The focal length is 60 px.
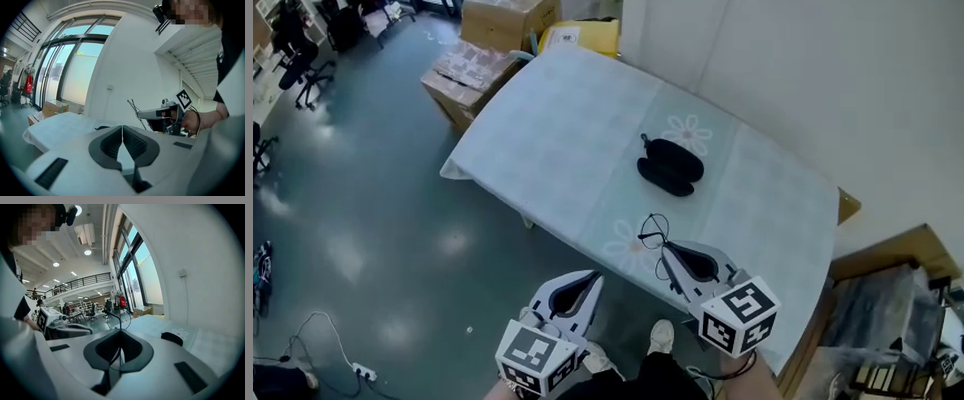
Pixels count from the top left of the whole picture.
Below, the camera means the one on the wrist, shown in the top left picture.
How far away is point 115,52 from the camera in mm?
999

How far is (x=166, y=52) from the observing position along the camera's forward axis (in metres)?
1.169

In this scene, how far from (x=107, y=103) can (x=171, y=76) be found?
178.0cm

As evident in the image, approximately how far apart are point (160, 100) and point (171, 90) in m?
0.474

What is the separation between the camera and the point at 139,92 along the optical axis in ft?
3.561

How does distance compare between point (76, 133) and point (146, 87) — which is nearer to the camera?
point (76, 133)

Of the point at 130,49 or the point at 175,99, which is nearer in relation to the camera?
the point at 175,99

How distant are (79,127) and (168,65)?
2.185 meters

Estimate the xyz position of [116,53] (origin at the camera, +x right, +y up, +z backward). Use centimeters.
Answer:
(-12.2, 89.0, -100.4)

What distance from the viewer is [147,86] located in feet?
3.648

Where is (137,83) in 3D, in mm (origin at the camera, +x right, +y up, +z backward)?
(282, 284, -1075)

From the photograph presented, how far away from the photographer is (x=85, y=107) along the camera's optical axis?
90.8 cm

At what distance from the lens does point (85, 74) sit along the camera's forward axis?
1225 mm

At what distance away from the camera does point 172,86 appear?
4.118ft

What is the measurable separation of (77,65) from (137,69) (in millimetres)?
1505

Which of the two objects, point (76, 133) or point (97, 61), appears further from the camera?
point (97, 61)

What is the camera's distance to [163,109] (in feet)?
0.497

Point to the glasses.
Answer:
(133,107)
